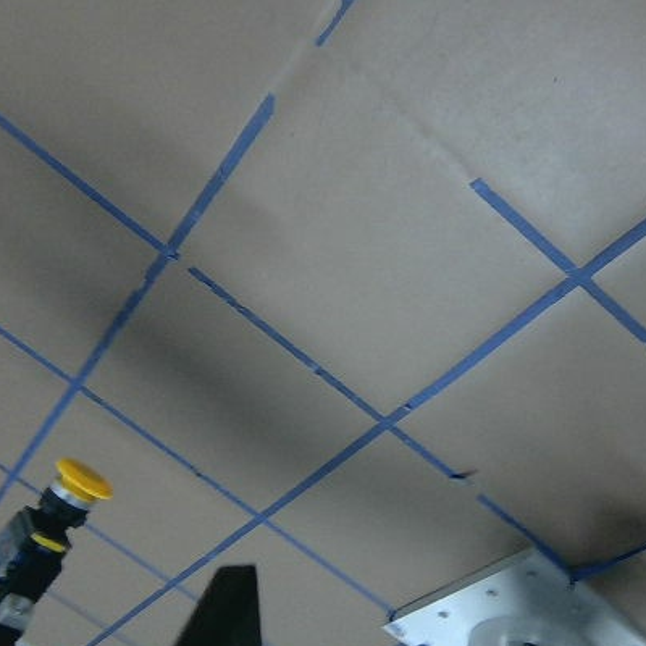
Relative to the gripper, the button at [81, 485] is on the left.
Moving straight along its axis, the tool tip reaches the level of the button at [81, 485] after 0.340 m.
